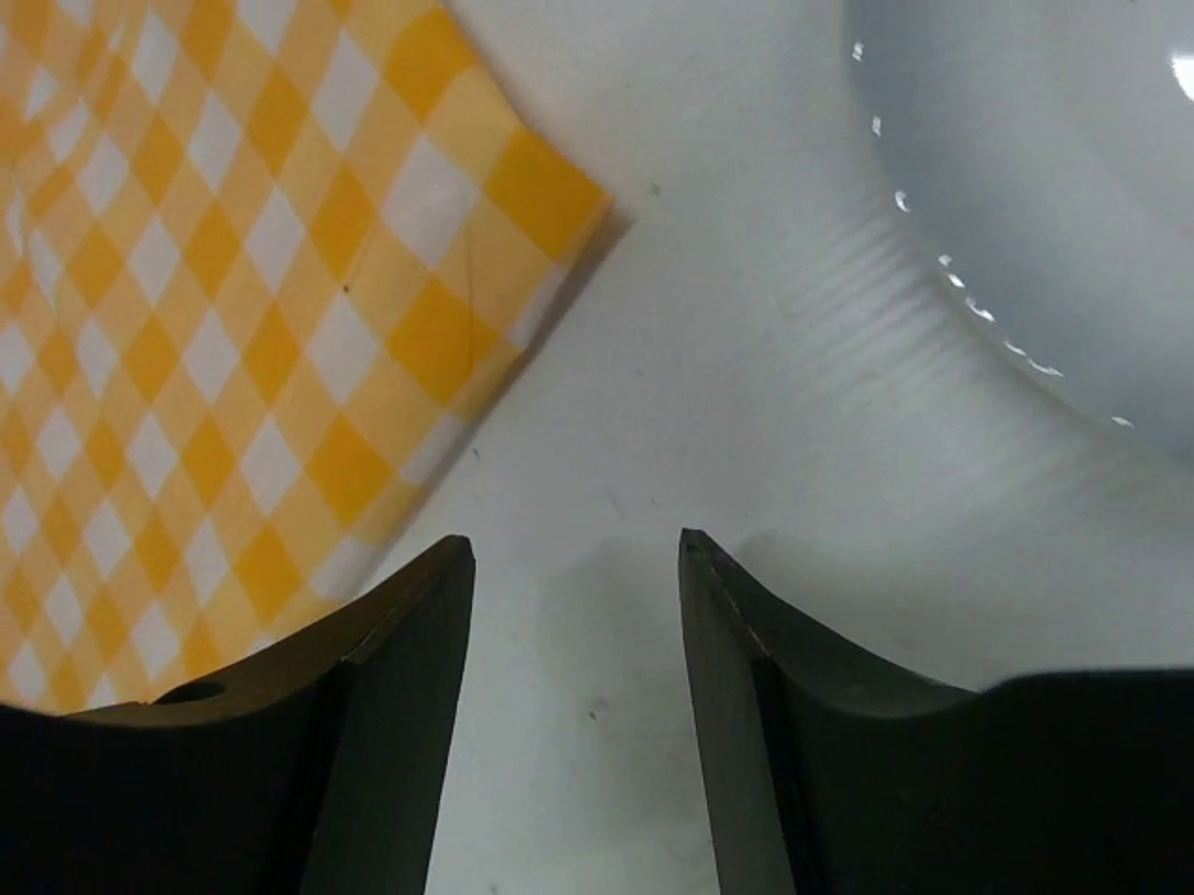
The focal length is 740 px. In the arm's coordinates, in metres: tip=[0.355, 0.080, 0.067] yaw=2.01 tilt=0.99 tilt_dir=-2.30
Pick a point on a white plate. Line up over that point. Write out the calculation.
White plate: pixel (1030, 122)
Where the gripper would land: (666, 529)
Error right in the image: about 0.081 m
Error up in the image: about 0.074 m
Image right, in the arm's axes = (cos(yaw), sin(yaw)) = (cos(2.01), sin(2.01)) = (-0.425, 0.905)
Image up, in the arm's axes = (-sin(yaw), cos(yaw)) = (-0.905, -0.425)
Move = error right * image right + error up * image up = 0.081 * (-0.425, 0.905) + 0.074 * (-0.905, -0.425) = (-0.101, 0.042) m
Target = tip + move = (0.355, 0.080) + (-0.101, 0.042) = (0.254, 0.122) m
Length of the move = sqrt((-0.101)^2 + 0.042^2) = 0.109 m
Lined up to begin with (within 0.02 m)? 0.109 >= 0.02, so no
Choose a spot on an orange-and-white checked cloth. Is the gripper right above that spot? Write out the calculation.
Orange-and-white checked cloth: pixel (291, 237)
Where the gripper would land: (666, 529)
Error right in the image: about -0.118 m
Error up in the image: about 0.088 m
Image right, in the arm's axes = (cos(yaw), sin(yaw)) = (cos(2.01), sin(2.01)) = (-0.425, 0.905)
Image up, in the arm's axes = (-sin(yaw), cos(yaw)) = (-0.905, -0.425)
Move = error right * image right + error up * image up = -0.118 * (-0.425, 0.905) + 0.088 * (-0.905, -0.425) = (-0.029, -0.144) m
Target = tip + move = (0.355, 0.080) + (-0.029, -0.144) = (0.326, -0.064) m
Length of the move = sqrt((-0.029)^2 + (-0.144)^2) = 0.147 m
Lined up (within 0.02 m)? 0.147 >= 0.02, so no
